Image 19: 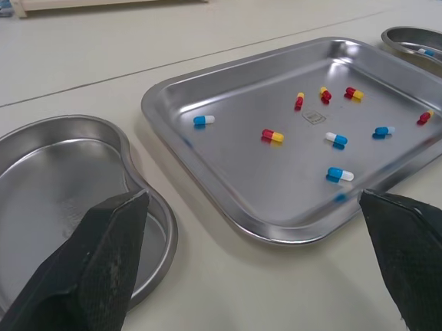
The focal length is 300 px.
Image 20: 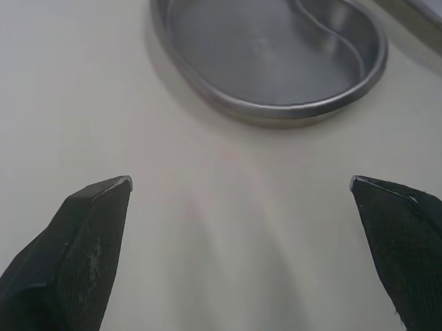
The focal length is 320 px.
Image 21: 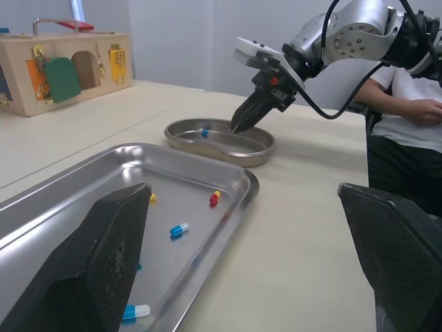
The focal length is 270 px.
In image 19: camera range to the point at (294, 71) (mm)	367
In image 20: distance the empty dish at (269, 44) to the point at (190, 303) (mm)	160
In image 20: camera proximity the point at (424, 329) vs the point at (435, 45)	point at (424, 329)
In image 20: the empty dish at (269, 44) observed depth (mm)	204
